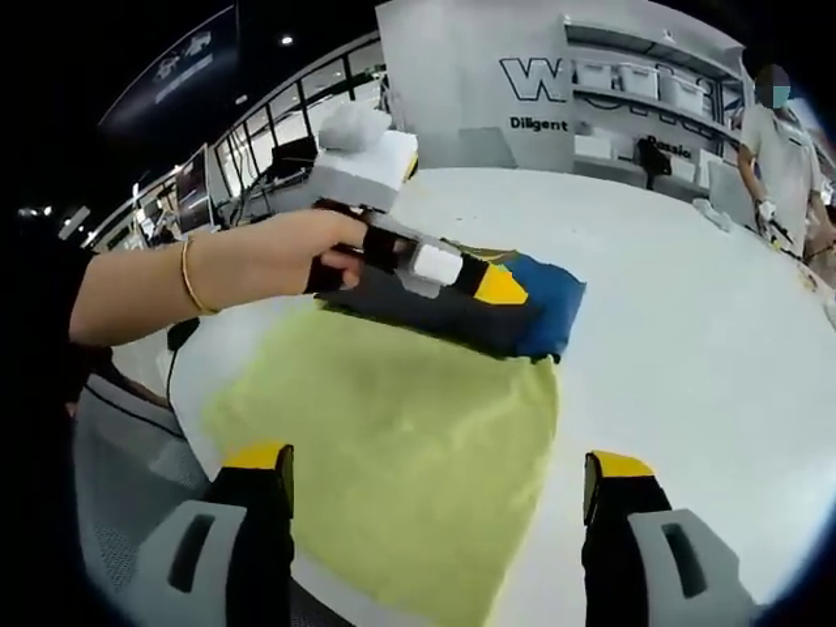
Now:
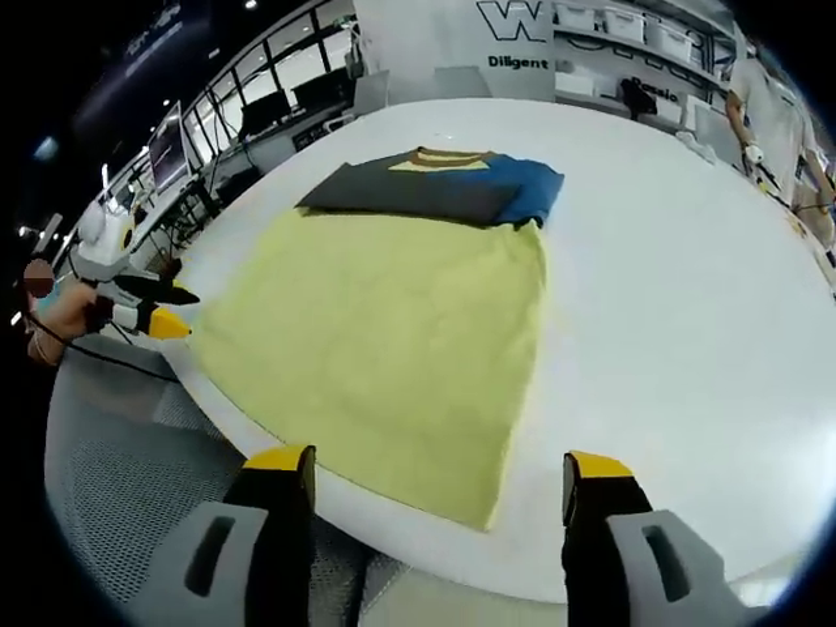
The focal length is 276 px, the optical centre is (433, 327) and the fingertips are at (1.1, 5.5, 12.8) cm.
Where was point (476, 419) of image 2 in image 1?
[475, 559]
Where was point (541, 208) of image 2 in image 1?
[560, 337]
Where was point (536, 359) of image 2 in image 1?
[537, 506]
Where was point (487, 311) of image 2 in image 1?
[496, 460]
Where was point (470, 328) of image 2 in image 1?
[479, 477]
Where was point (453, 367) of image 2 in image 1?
[459, 513]
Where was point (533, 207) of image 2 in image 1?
[552, 335]
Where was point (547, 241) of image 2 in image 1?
[563, 377]
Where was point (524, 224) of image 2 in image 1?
[542, 358]
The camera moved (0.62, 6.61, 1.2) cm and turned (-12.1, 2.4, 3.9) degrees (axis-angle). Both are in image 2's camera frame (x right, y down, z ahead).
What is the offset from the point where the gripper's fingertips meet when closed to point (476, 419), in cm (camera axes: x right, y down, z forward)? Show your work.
In image 1: (475, 559)
Lens distortion: too large to triangulate
Depth by eye ≈ 14.9 cm
Right of the camera ≈ 2.4 cm
Down from the camera ≈ 5.3 cm
From the fingertips = (right, down, depth) - fingertips = (2.4, 5.3, 14.9) - (1.1, 5.5, 12.8) = (1.3, -0.2, 2.1) cm
Would closing now pinch that exact spot? no
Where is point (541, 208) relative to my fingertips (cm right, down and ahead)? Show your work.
In image 1: (560, 337)
Lens distortion: too large to triangulate
Depth by eye ≈ 23.9 cm
Right of the camera ≈ 10.6 cm
Down from the camera ≈ -11.7 cm
From the fingertips = (right, down, depth) - fingertips = (10.6, -11.7, 23.9) - (1.1, 5.5, 12.8) = (9.5, -17.2, 11.1) cm
Would closing now pinch that exact spot? no
